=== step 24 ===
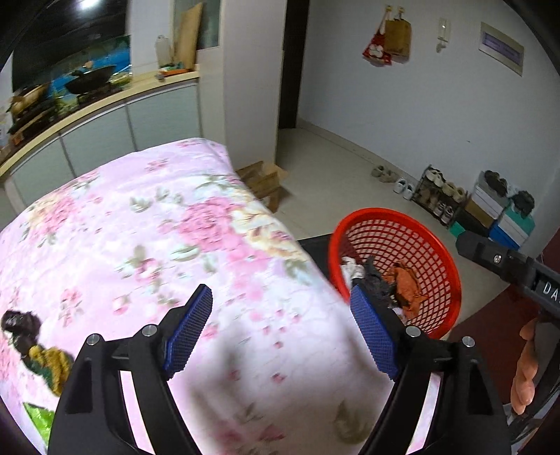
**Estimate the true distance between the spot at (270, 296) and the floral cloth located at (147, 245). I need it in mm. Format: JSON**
{"estimate_mm": 146}

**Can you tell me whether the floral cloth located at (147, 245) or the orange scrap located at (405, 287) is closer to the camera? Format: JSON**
{"estimate": "floral cloth"}

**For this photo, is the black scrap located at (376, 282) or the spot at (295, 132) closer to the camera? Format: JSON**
{"estimate": "black scrap located at (376, 282)"}

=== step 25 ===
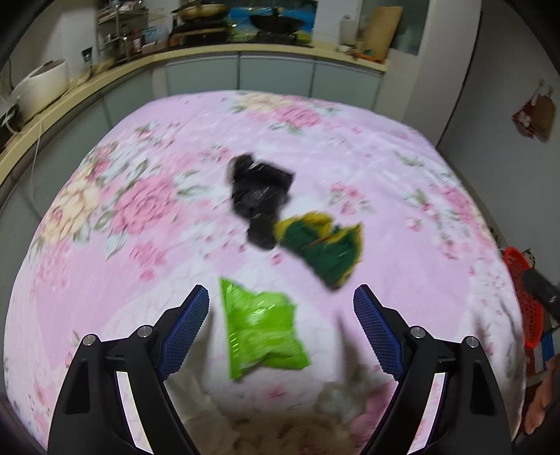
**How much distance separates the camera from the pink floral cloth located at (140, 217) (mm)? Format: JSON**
{"estimate_mm": 175}

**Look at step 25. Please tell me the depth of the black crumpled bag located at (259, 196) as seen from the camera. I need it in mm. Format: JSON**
{"estimate_mm": 162}

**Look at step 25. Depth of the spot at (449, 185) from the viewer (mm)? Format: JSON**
{"estimate_mm": 262}

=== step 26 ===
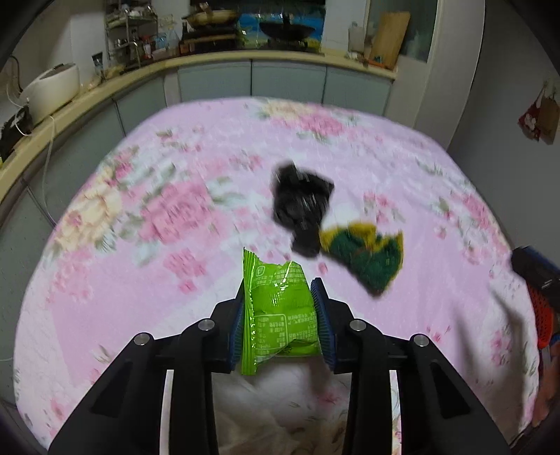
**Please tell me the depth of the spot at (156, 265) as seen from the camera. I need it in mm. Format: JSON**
{"estimate_mm": 154}

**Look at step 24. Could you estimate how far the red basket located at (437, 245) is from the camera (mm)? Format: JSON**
{"estimate_mm": 267}

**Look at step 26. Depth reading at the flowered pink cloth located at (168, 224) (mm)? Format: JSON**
{"estimate_mm": 181}

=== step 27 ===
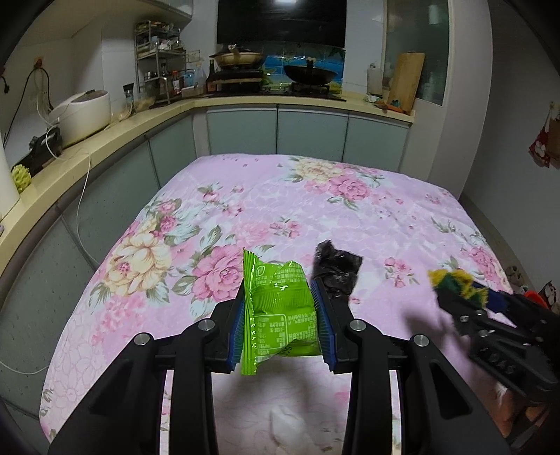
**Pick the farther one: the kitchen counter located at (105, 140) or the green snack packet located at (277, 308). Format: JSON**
{"estimate": "kitchen counter"}

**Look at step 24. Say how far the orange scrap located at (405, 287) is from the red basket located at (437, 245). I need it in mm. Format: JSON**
{"estimate_mm": 83}

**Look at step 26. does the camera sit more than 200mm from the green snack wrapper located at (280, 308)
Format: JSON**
{"estimate": false}

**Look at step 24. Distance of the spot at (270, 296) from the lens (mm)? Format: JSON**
{"estimate_mm": 177}

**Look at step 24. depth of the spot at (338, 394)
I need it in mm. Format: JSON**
{"estimate_mm": 123}

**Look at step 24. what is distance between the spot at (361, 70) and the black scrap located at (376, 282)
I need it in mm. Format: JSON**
{"estimate_mm": 1959}

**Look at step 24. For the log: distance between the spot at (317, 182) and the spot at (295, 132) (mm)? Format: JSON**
{"estimate_mm": 982}

